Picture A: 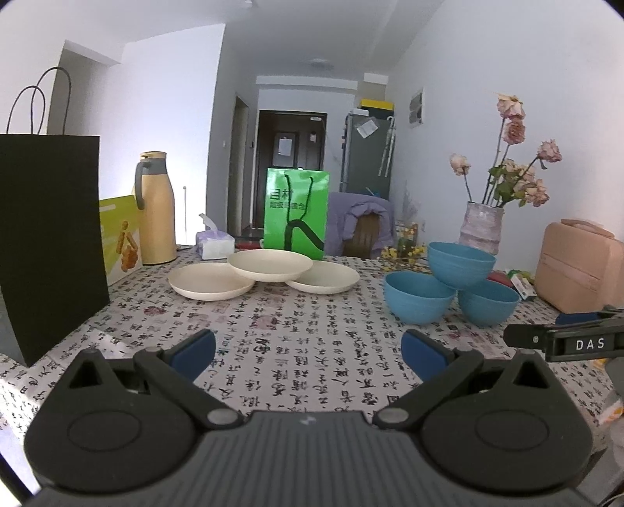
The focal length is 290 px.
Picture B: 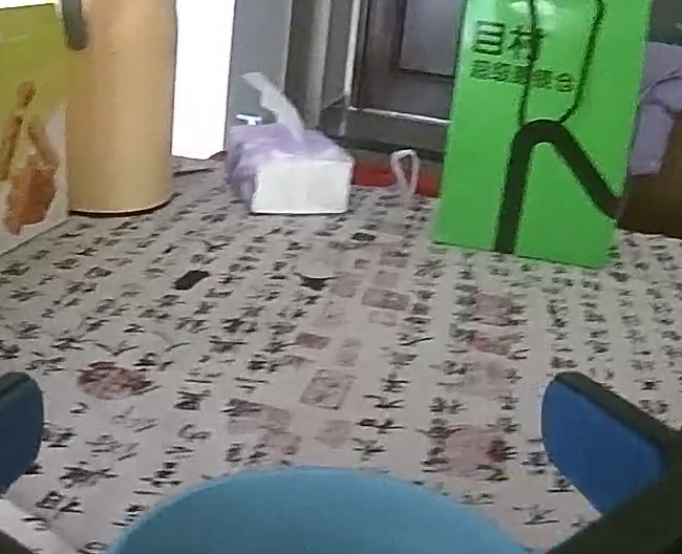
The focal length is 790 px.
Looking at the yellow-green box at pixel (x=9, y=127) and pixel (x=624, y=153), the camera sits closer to the yellow-green box at pixel (x=9, y=127).
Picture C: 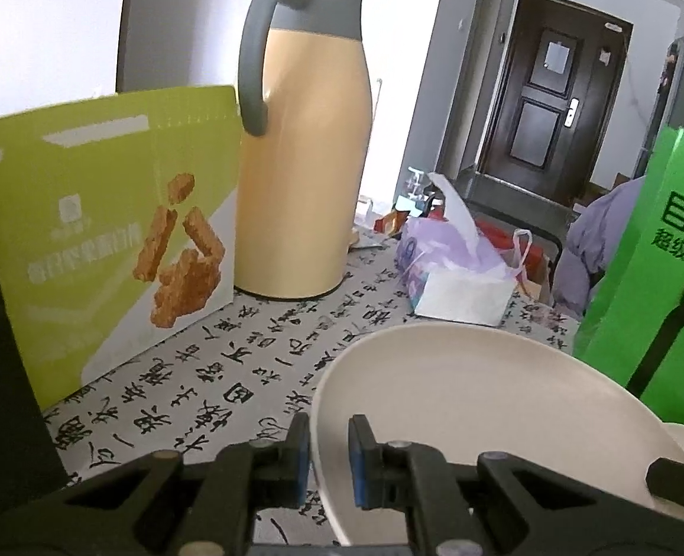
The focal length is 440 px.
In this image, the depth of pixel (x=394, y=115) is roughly 273 cm.
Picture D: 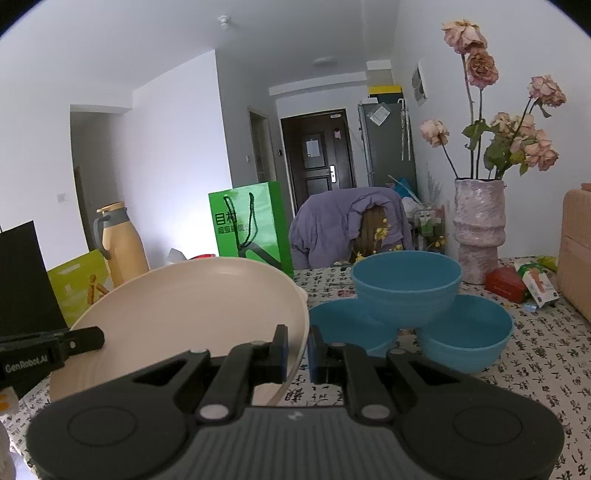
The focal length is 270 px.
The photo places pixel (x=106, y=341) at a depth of 18 cm.
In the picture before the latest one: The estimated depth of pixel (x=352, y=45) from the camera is 37 cm.
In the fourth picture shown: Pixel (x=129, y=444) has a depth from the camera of 4 cm.
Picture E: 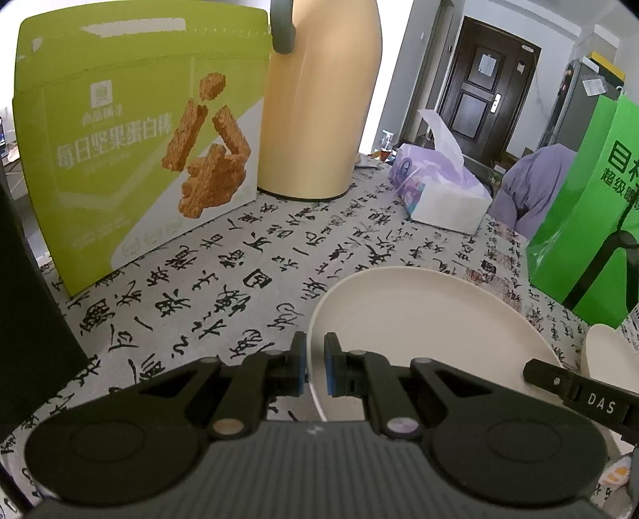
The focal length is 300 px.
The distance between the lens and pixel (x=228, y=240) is 27 cm.
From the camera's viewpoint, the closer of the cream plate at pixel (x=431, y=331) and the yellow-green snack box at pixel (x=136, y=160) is the yellow-green snack box.
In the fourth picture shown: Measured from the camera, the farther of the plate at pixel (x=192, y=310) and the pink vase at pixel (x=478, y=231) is the pink vase.
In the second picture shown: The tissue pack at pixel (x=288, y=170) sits 81 cm from the camera.
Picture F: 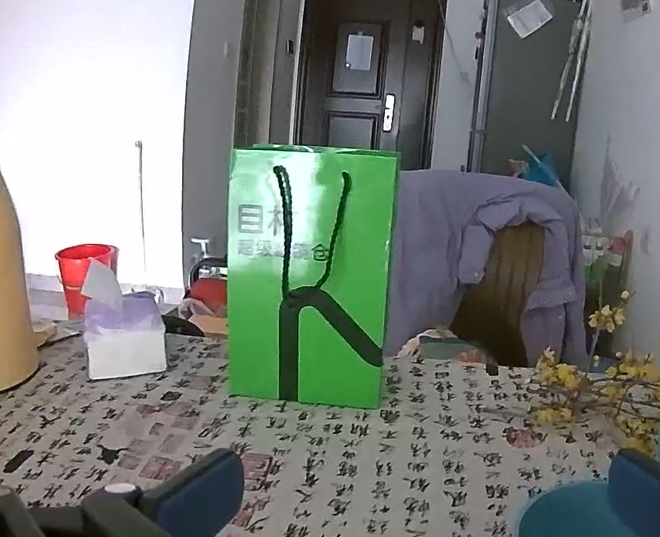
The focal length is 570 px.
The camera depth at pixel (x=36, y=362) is 70 cm.
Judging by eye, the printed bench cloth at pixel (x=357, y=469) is 54 cm from the camera.
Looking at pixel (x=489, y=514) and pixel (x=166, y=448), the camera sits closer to pixel (x=489, y=514).
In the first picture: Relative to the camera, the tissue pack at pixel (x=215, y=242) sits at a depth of 87 cm.
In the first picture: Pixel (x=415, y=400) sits 7 cm from the camera.
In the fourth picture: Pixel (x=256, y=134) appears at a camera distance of 400 cm.
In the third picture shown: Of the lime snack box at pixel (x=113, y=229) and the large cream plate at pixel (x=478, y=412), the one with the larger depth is the lime snack box.
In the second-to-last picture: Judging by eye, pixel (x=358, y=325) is 20 cm from the camera.
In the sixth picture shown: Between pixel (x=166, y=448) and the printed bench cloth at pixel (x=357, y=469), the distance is 20 cm.
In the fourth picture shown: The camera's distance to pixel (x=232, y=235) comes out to 73 cm.
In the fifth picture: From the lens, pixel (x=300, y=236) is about 30 cm away.
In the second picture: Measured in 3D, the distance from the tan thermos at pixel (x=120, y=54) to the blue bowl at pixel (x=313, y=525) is 54 cm.
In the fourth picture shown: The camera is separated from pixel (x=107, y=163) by 332 cm.
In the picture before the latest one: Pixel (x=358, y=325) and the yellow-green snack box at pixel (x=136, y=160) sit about 20 cm from each other.
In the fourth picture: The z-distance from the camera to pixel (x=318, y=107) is 464 cm.
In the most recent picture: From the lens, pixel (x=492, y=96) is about 312 cm away.
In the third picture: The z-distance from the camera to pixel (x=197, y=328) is 39 cm.
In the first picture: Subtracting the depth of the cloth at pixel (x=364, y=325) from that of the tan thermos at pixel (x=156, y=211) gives 20 cm.
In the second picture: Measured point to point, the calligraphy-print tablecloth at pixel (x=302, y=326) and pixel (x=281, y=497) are 30 cm apart.
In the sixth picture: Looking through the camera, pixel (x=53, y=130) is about 305 cm away.
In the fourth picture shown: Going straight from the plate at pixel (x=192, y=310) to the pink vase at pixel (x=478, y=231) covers 61 cm.
